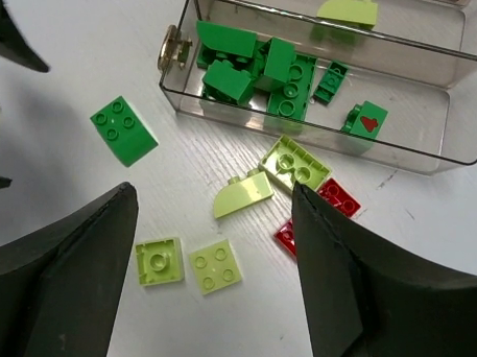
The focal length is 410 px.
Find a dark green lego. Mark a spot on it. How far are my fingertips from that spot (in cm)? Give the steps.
Where the fingertips would meet: pixel (213, 193), depth: about 14.9 cm
Dark green lego: pixel (122, 131), depth: about 32.8 cm
Forward = object depth - fingertip depth = 32.8 - 14.9 = 17.9 cm
Right of the fingertips: about -8.1 cm
Down from the fingertips: about -3.0 cm
Straight-line distance = sqrt(forward^2 + right^2 + down^2) = sqrt(17.9^2 + (-8.1)^2 + (-3.0)^2) = 19.9 cm
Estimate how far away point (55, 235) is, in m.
0.10
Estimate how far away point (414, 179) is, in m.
0.33
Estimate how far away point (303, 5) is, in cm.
36.6
